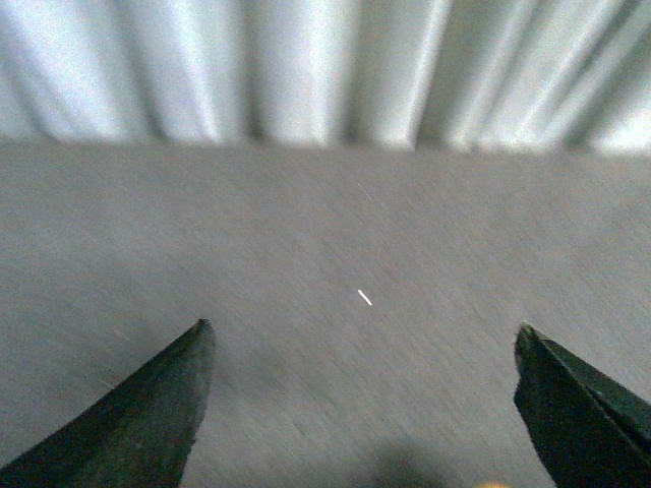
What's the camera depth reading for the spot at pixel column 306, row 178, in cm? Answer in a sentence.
It's 50.4cm away.
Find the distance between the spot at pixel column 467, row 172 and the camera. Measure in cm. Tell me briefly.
54.0cm.
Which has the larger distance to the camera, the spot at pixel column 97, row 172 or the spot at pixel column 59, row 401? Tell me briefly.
The spot at pixel column 97, row 172, I'd say.
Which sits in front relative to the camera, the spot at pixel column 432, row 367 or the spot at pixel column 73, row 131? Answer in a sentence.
That would be the spot at pixel column 432, row 367.
